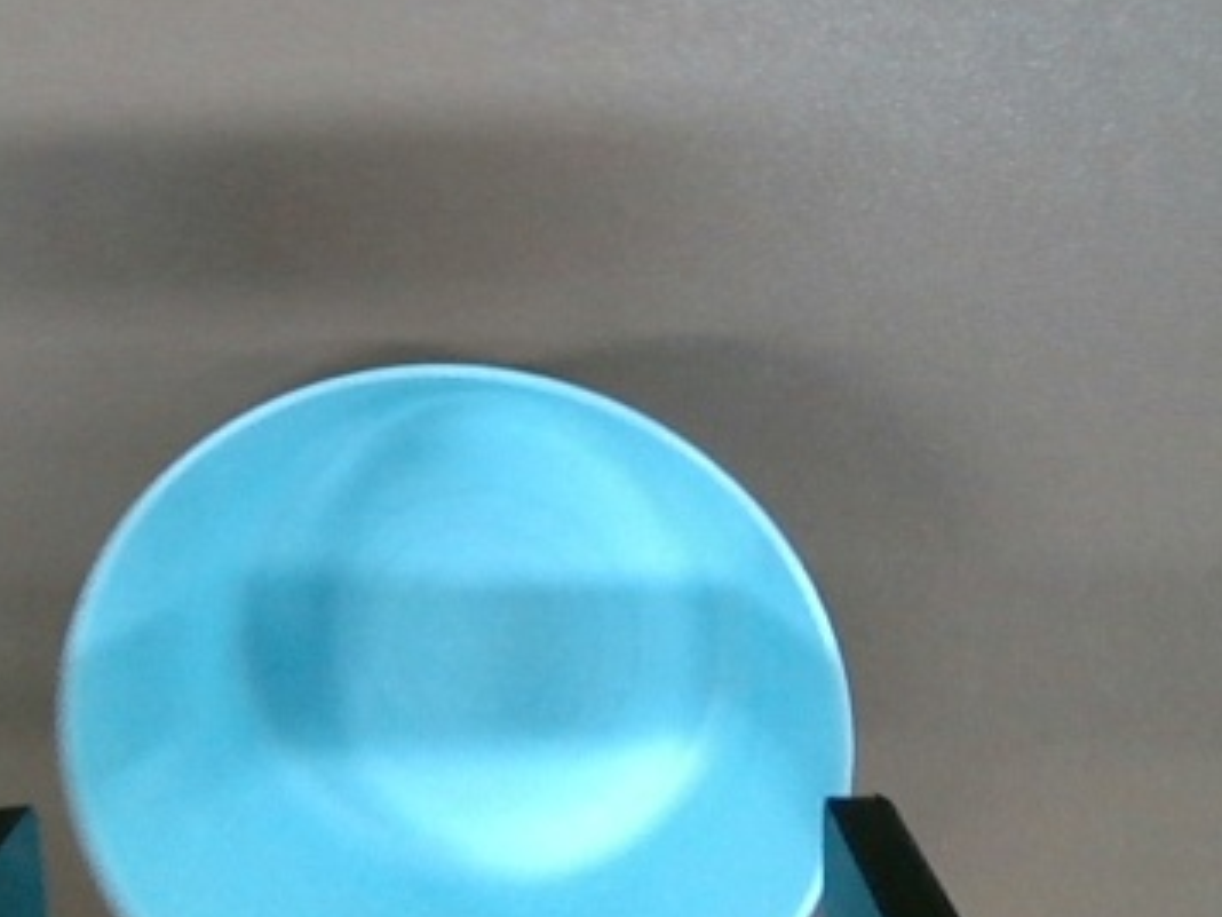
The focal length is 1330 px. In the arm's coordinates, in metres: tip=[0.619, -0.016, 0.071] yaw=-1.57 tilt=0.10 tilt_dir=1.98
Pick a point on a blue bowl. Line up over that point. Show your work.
Blue bowl: pixel (458, 702)
Spot straight below the gripper: (495, 633)
Error right in the picture ≈ -0.007 m
Error up in the picture ≈ -0.013 m
Picture right, in the arm's axes = (cos(yaw), sin(yaw)) = (cos(-1.57), sin(-1.57)) = (0.001, -1.000)
Picture up, in the arm's axes = (-sin(yaw), cos(yaw)) = (1.000, 0.001)
Move = error right * picture right + error up * picture up = -0.007 * (0.001, -1.000) + (-0.013) * (1.000, 0.001) = (-0.013, 0.007) m
New position = tip + move = (0.619, -0.016) + (-0.013, 0.007) = (0.606, -0.009) m
Distance to move = sqrt((-0.013)^2 + 0.007^2) = 0.015 m
Lined up already (within 0.02 m)? 0.015 < 0.02, so yes
